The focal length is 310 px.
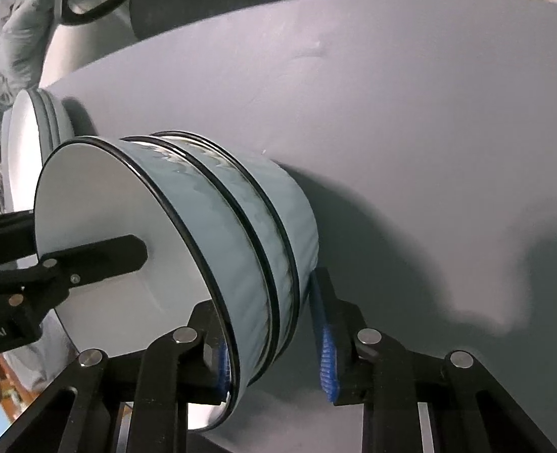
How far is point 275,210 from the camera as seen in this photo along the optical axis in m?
0.104

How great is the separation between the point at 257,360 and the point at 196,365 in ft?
0.079

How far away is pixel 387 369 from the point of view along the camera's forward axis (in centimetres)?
6.6

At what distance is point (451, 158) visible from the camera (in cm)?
12.2

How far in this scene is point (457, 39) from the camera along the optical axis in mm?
105

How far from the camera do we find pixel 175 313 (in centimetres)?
15.5

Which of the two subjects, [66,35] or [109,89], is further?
[66,35]

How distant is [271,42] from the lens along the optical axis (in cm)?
14.7

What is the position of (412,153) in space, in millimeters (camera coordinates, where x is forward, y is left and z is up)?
(130, -61, 33)

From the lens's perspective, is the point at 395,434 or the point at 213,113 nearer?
the point at 395,434

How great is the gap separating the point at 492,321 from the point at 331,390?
0.114 m

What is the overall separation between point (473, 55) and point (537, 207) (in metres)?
0.075

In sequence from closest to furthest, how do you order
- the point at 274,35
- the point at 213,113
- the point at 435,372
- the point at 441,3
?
the point at 435,372 < the point at 441,3 < the point at 274,35 < the point at 213,113

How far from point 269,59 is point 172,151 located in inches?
3.59

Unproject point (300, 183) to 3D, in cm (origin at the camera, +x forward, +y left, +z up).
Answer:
(16.1, -1.2, 2.2)

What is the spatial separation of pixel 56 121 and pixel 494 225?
1.059 feet

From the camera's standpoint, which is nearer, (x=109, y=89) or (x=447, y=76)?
(x=447, y=76)

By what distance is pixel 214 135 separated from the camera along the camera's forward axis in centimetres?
17.9

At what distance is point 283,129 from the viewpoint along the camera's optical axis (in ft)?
0.518

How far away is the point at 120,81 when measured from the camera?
21.0 cm

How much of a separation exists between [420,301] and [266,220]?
99mm

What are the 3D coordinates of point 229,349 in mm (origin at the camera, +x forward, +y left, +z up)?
(77, 13, -32)

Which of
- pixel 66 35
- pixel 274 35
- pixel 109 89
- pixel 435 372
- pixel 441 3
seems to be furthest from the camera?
pixel 66 35
